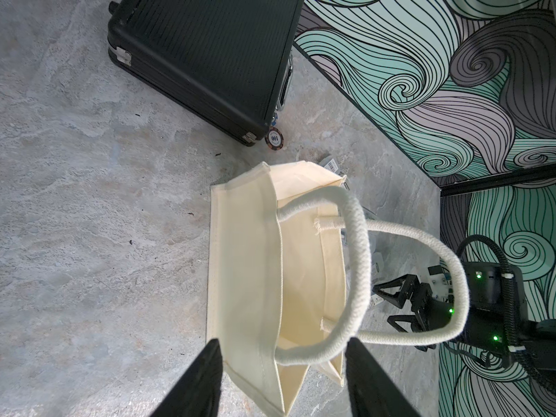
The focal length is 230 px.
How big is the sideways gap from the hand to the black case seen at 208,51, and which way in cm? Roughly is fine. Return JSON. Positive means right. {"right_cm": -10}
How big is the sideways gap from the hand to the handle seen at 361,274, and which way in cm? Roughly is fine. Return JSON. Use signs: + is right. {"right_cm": 4}
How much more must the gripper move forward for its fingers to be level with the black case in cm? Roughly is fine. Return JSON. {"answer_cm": 31}
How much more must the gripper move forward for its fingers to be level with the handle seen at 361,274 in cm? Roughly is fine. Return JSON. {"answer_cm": 4}
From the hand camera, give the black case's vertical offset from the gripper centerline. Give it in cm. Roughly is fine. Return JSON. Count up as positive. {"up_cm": 13}
